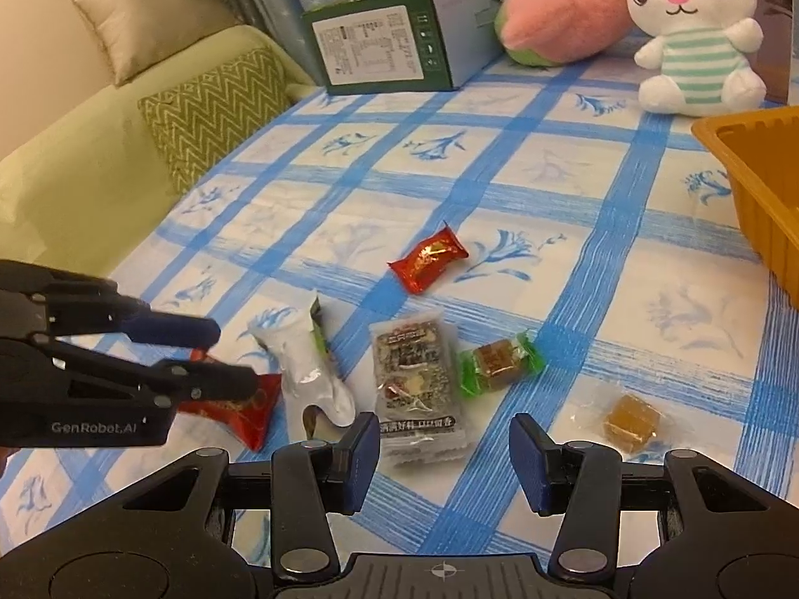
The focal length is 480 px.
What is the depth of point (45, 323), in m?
0.149
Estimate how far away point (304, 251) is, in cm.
35.7
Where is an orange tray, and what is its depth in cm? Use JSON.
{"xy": [798, 164], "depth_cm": 23.6}
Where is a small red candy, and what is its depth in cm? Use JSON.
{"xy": [421, 268], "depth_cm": 29.1}
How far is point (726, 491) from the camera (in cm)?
7.1
